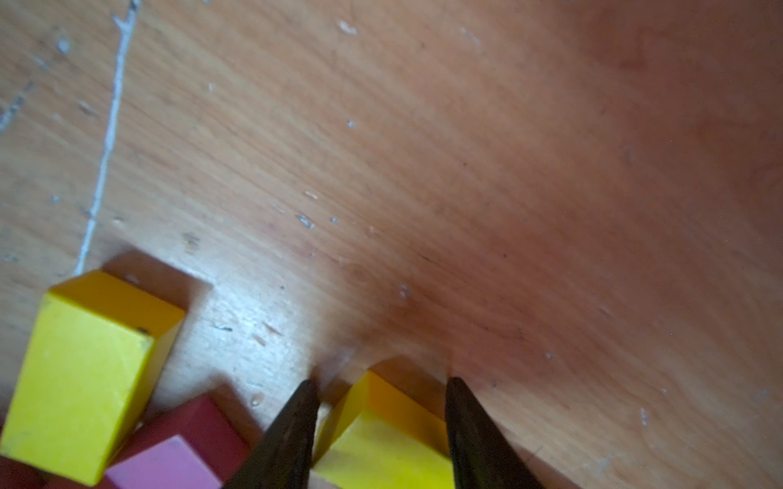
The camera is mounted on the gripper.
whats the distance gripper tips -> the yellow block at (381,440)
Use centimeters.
1.3cm
